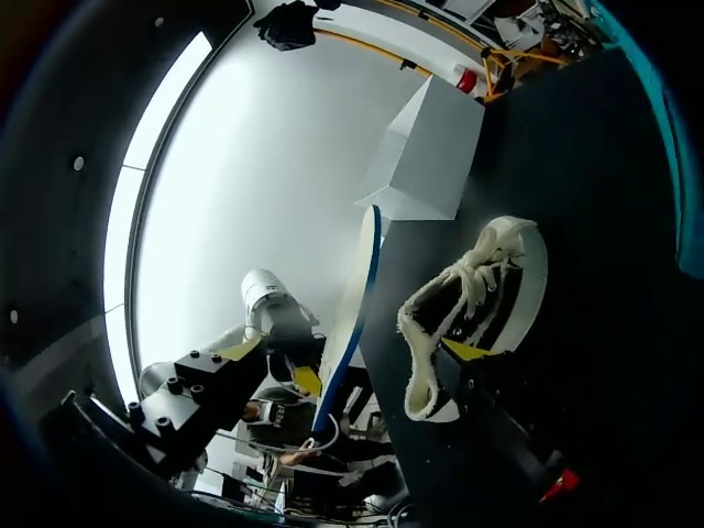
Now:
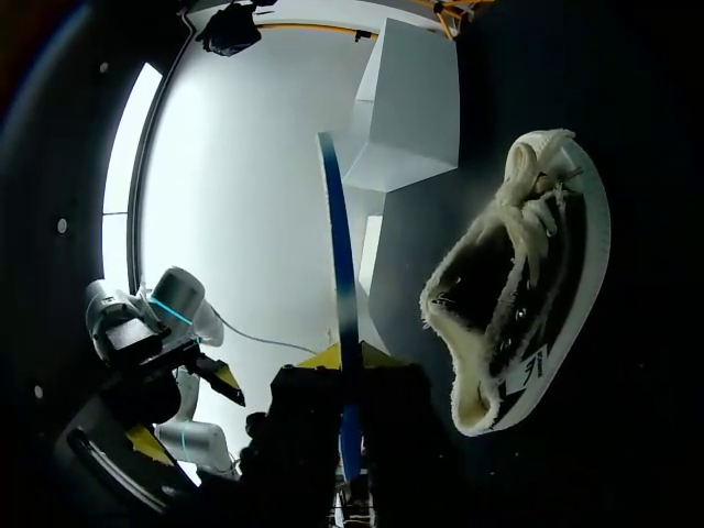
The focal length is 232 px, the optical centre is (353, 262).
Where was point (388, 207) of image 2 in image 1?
[391, 232]
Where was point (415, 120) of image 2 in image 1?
[430, 174]
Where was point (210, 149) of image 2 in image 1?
[240, 131]
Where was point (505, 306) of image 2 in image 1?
[446, 324]
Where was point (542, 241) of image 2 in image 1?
[481, 292]
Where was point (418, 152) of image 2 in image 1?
[426, 201]
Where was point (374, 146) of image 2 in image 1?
[393, 189]
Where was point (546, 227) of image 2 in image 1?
[487, 284]
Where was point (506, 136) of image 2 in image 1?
[496, 207]
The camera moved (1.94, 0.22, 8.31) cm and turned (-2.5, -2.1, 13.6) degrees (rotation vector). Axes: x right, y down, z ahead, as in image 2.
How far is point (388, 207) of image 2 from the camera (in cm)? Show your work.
Same point in image 1: (391, 232)
Lens distortion: small
With the camera's turn undone = (391, 232) rotated by (2.5, 2.1, -13.6) degrees = (391, 212)
Disparity in y = 212 - 207 = 5 px, too small to triangulate
Depth ≈ 64.0 cm
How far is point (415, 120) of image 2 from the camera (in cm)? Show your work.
Same point in image 1: (430, 174)
Lens distortion: too large to triangulate
Depth ≈ 28.0 cm
